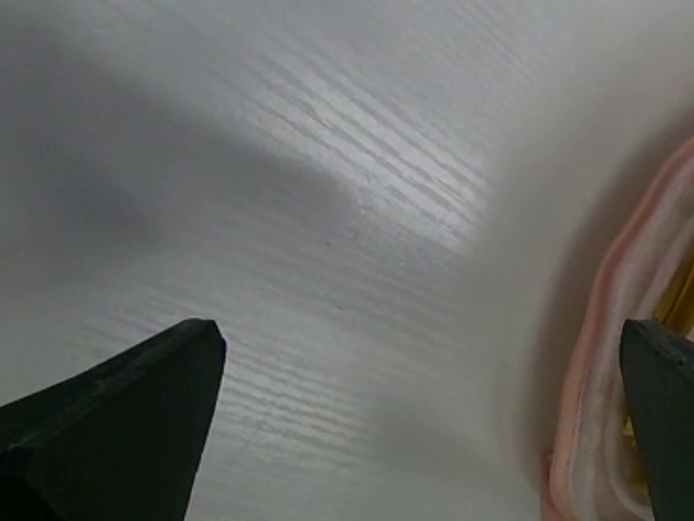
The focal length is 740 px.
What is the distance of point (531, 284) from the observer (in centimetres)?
22.5

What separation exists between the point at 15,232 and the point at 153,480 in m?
0.07

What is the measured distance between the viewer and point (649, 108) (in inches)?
8.73

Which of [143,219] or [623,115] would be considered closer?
[143,219]

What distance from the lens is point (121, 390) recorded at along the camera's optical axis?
4.45 inches

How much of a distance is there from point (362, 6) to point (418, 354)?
9.8cm

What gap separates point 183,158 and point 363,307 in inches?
2.48

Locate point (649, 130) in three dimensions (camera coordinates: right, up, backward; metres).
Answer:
(0.097, 0.042, -0.224)

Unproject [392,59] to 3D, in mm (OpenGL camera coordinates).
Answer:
(12, 51, -186)

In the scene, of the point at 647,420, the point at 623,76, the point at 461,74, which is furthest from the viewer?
the point at 623,76

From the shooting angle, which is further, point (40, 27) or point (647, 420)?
point (40, 27)

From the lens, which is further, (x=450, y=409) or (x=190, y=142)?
(x=450, y=409)

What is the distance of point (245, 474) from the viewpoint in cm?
20.6

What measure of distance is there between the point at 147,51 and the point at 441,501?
0.525 feet

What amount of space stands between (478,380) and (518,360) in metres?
0.01

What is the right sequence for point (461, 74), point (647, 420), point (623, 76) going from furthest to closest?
point (623, 76) > point (461, 74) > point (647, 420)

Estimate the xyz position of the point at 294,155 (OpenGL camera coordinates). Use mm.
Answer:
(-12, 26, -185)

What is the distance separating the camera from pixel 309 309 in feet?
0.65

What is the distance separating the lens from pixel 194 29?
16.8 cm

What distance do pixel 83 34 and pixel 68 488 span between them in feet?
0.33

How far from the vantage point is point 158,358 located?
127 millimetres

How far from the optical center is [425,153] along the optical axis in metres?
0.20

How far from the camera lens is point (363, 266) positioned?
201 mm
